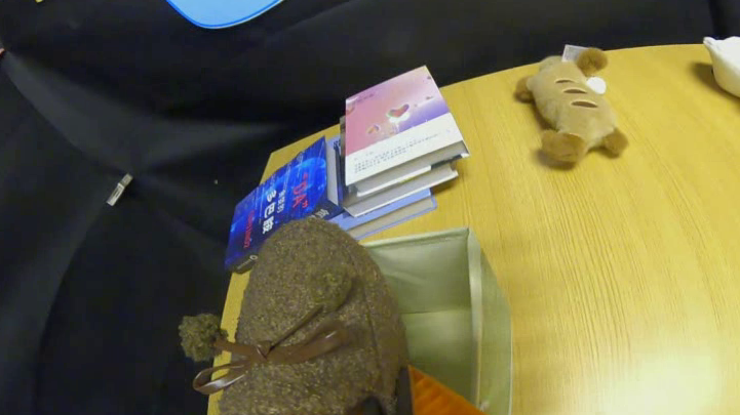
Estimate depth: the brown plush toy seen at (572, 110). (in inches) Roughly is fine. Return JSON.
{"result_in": 14}
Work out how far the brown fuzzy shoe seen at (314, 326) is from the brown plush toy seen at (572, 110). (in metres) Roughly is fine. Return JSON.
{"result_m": 0.42}
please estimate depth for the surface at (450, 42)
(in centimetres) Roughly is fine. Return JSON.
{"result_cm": 60}
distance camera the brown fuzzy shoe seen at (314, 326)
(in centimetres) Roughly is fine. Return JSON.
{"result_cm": 12}
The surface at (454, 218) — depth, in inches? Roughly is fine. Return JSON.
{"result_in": 17}
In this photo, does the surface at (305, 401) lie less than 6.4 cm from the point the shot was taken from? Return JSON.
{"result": false}
